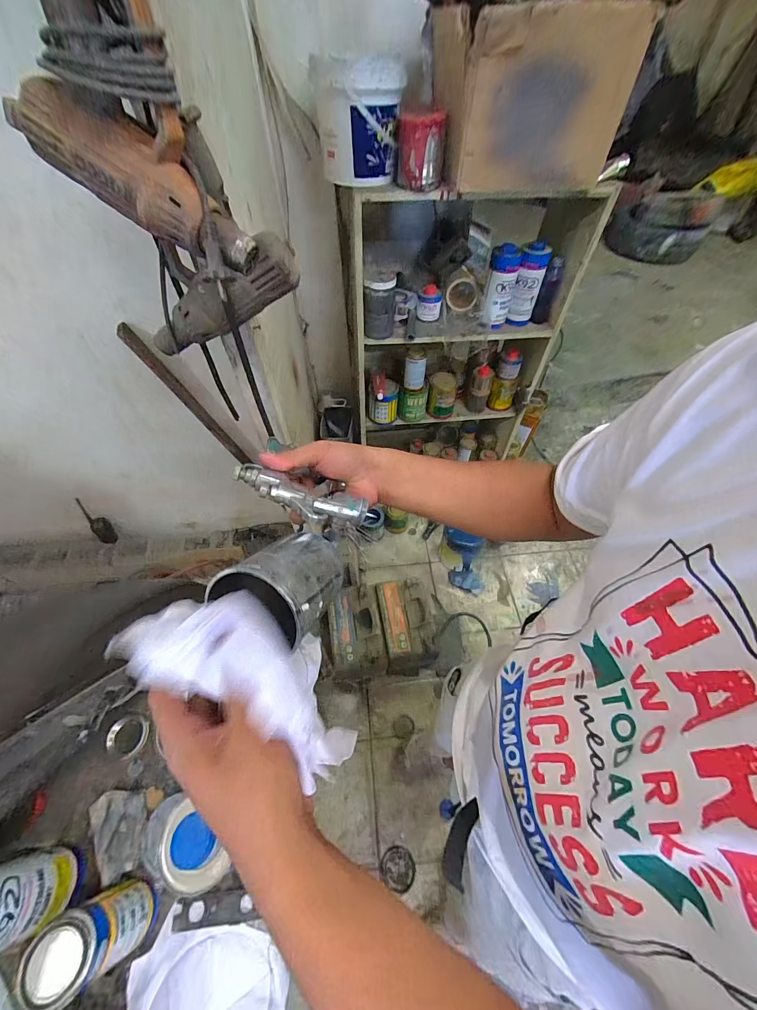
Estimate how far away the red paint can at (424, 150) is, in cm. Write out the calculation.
Edge pixels: (422, 109), (418, 192)
Physical size ≈ 17.8 cm
Apparent size = √((422 − 418)² + (192 − 109)²) = 83 px
Focal length ≈ 360 px
Distance = focal length × physical size ÷ apparent size = 360 × 17.8 ÷ 83 = 77.2 cm
